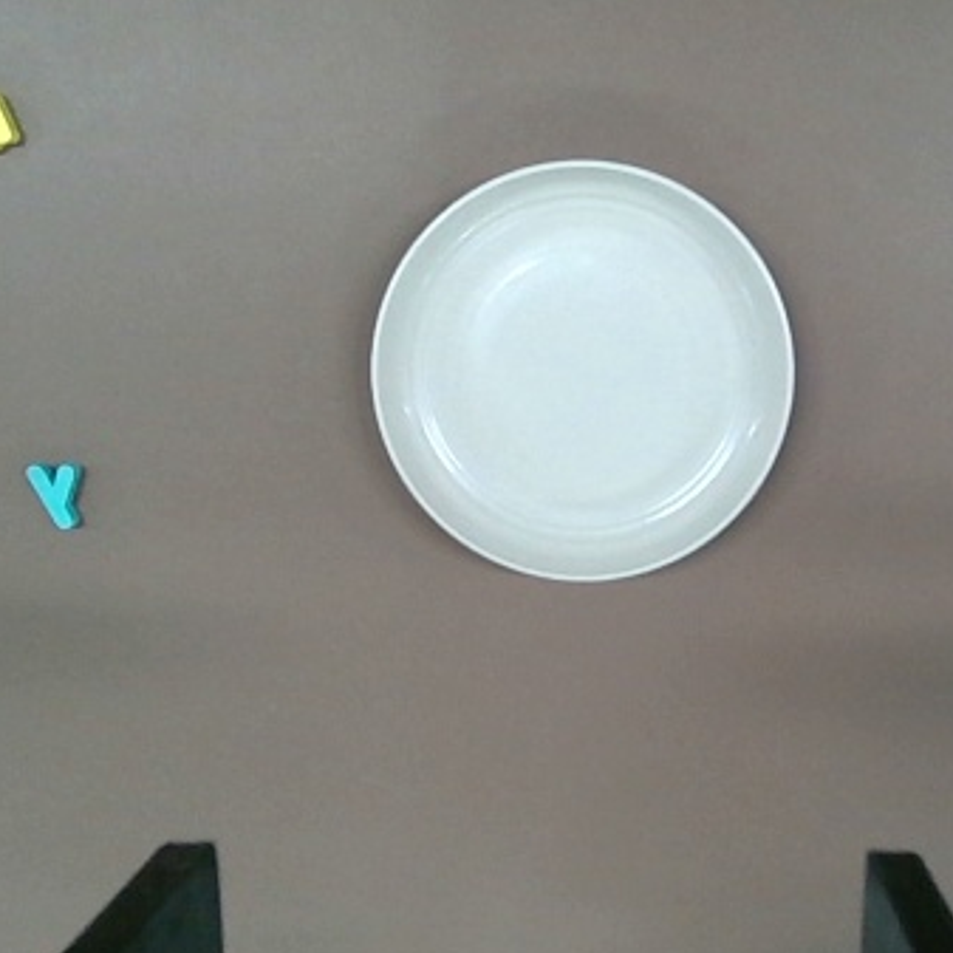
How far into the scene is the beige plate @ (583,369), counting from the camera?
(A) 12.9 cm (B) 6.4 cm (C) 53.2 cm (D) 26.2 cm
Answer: C
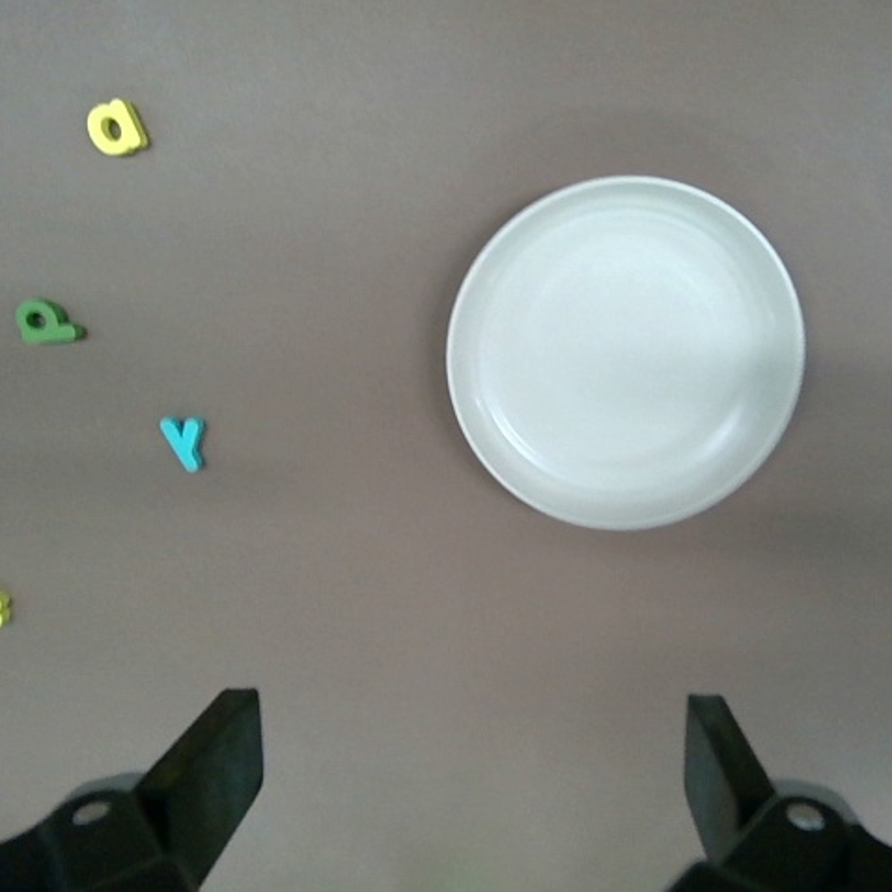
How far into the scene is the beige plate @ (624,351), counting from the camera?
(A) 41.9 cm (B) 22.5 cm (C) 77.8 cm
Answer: A
